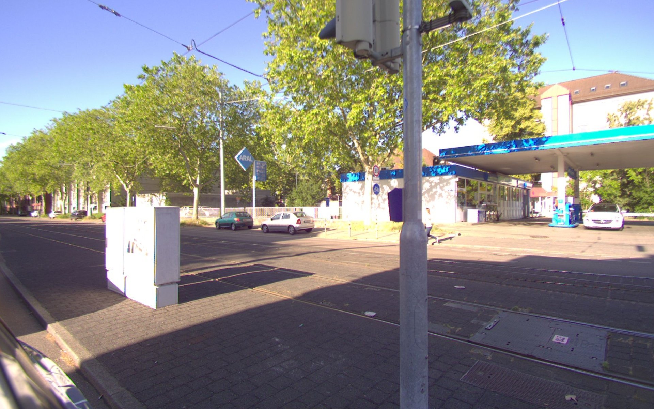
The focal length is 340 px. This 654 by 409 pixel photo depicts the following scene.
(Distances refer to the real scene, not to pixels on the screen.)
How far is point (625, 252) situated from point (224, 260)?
12.9m

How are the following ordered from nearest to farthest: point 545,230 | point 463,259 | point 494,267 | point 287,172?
point 494,267 < point 463,259 < point 545,230 < point 287,172

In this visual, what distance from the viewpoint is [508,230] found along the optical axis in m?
18.3

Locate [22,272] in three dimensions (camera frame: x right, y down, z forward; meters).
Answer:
(-6.84, 1.54, 7.77)

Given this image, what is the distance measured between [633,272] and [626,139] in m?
13.7

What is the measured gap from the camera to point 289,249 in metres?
11.7

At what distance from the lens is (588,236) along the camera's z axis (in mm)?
15543

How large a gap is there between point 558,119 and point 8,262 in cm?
6006

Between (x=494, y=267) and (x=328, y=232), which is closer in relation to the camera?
(x=494, y=267)

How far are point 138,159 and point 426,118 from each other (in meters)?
38.8

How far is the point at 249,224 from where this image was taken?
26024 mm

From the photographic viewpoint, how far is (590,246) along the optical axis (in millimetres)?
12788

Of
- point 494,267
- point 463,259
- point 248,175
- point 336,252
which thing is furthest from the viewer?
point 248,175

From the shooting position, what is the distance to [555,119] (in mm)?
49462

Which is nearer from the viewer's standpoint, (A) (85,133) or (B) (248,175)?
(A) (85,133)

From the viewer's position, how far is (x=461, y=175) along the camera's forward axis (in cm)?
2327

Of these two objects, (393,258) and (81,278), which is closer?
(81,278)

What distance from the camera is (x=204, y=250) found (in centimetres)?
1137

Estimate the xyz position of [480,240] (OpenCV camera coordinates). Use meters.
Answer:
(7.18, 1.64, 15.38)

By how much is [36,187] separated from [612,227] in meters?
87.3

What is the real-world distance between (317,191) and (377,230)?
13242 millimetres

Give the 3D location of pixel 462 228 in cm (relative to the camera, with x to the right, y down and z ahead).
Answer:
(831, 146, 2016)

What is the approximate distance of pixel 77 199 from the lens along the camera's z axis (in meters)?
74.4
